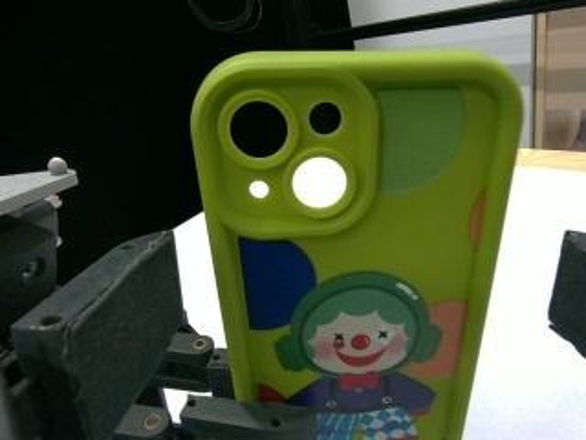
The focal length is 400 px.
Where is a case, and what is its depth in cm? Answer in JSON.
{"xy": [358, 275], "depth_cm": 9.0}
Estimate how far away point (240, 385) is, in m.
0.103
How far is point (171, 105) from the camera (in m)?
1.343
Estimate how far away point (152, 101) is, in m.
1.298
